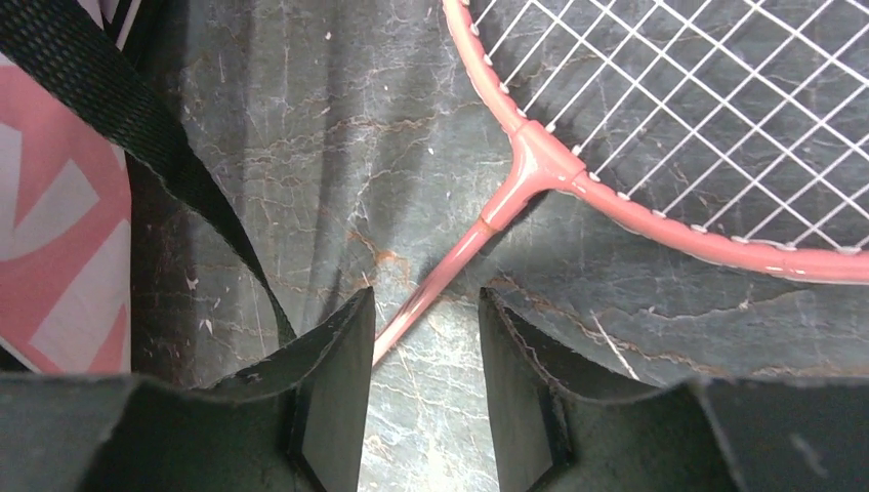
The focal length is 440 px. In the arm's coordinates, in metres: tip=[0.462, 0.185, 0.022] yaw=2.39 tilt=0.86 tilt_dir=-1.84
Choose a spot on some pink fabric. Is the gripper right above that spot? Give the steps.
Pink fabric: at (65, 185)
Going straight down, the gripper lands at: (442, 290)
Offset right in the image ≈ -0.157 m
Offset up in the image ≈ 0.038 m
Image right, in the arm's axes = (cos(yaw), sin(yaw)) = (cos(2.39), sin(2.39)) = (-0.731, 0.683)
Image up, in the arm's axes = (-sin(yaw), cos(yaw)) = (-0.683, -0.731)
Move = offset right × image right + offset up × image up = -0.157 × (-0.731, 0.683) + 0.038 × (-0.683, -0.731) = (0.089, -0.135) m
Target = tip + move = (0.462, 0.185) + (0.089, -0.135) = (0.551, 0.050) m
Length of the move = √(0.089² + (-0.135)²) = 0.162 m
Lined up (within 0.02 m)? 0.162 ≥ 0.02, so no
